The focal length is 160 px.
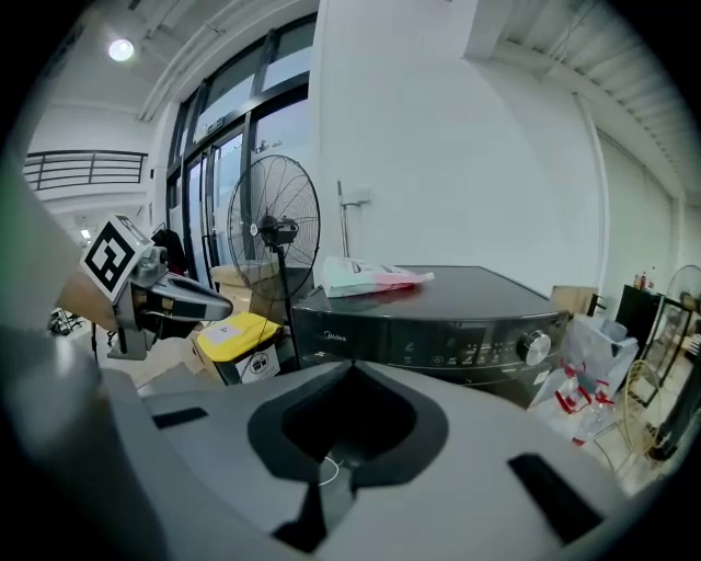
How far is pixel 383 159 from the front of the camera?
2.854ft

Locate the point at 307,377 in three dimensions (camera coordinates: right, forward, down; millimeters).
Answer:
(-24, 78, 52)

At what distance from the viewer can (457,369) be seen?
0.247 metres

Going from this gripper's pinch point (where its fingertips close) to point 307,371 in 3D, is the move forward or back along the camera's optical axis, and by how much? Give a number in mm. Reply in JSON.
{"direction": "back", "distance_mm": 22}

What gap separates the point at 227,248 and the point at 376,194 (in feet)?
6.445

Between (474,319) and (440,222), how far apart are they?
0.817m

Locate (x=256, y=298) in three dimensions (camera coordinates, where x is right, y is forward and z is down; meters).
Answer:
(-0.771, 1.208, 0.158)

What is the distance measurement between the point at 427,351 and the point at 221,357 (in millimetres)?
831

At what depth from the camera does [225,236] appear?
1765 mm

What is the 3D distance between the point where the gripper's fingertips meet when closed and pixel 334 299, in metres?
0.256

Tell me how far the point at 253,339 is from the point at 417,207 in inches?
45.09

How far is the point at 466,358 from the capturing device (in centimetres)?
24.0

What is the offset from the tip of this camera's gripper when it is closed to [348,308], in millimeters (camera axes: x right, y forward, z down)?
(-2, 206, 3)

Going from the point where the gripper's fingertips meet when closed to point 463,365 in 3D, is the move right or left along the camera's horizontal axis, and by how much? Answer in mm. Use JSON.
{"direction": "right", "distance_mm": 202}

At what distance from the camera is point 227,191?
1.611 metres

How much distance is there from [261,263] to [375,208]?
1.025m

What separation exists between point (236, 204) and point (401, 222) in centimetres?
180.6

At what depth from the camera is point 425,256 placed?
0.944m

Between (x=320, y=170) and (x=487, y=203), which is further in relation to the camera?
(x=320, y=170)

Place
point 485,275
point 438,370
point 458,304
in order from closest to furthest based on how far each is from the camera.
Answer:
1. point 438,370
2. point 458,304
3. point 485,275

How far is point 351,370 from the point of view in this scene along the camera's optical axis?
9.8cm

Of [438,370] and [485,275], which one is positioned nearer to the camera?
[438,370]

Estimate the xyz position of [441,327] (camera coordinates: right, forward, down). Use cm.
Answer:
(14.2, 24.3, 7.8)

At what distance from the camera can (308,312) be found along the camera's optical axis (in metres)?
0.320

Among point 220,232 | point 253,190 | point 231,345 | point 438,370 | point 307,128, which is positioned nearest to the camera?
point 438,370

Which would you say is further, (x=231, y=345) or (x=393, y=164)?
(x=393, y=164)

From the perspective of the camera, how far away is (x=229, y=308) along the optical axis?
188mm
